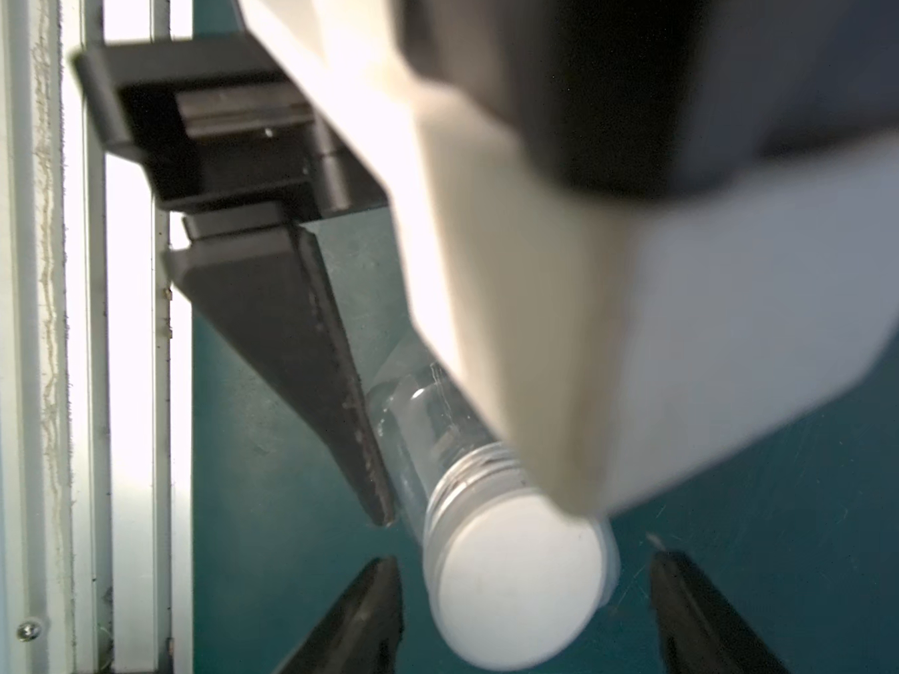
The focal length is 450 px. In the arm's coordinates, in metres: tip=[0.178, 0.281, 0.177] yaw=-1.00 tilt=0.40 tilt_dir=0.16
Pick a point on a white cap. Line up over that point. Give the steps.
White cap: at (523, 564)
Spot straight below the gripper: (520, 584)
Gap right in the image: about 0.000 m
Gap up in the image: about 0.006 m
Image right, in the arm's axes = (cos(yaw), sin(yaw)) = (cos(-1.00), sin(-1.00)) = (0.540, -0.841)
Image up, in the arm's axes = (-sin(yaw), cos(yaw)) = (0.841, 0.540)
Move = gap right * image right + gap up * image up = 0.000 * (0.540, -0.841) + 0.006 * (0.841, 0.540) = (0.005, 0.003) m
New position = tip + move = (0.178, 0.281) + (0.005, 0.003) = (0.183, 0.284) m
Distance to move = sqrt(0.005^2 + 0.003^2) = 0.006 m
Already lined up (within 0.02 m)? 0.006 < 0.02, so yes
